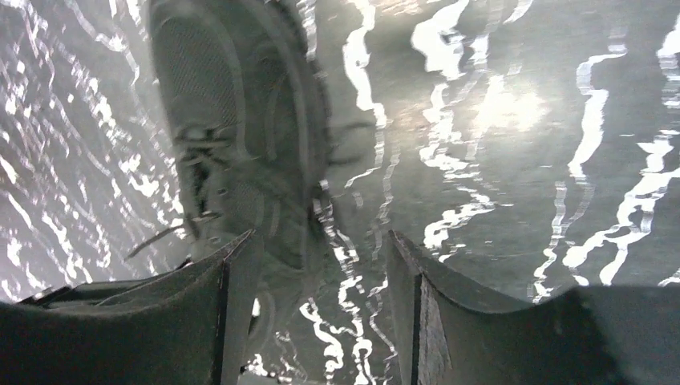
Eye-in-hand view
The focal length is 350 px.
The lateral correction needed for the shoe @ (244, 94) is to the left.
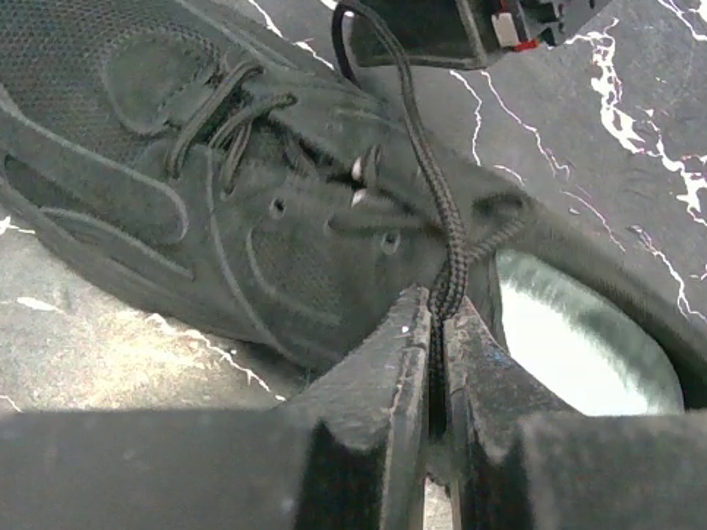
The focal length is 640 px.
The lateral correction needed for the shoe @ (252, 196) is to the left.
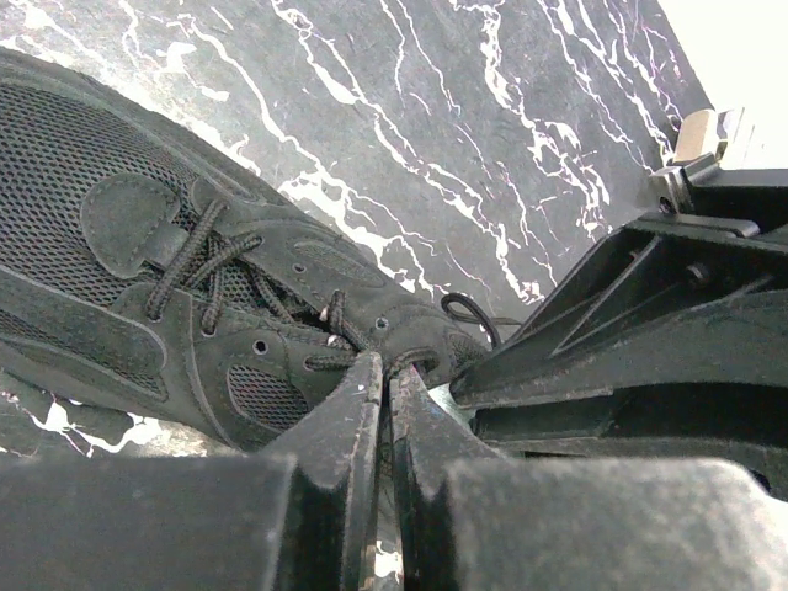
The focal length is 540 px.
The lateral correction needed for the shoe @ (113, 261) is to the left.
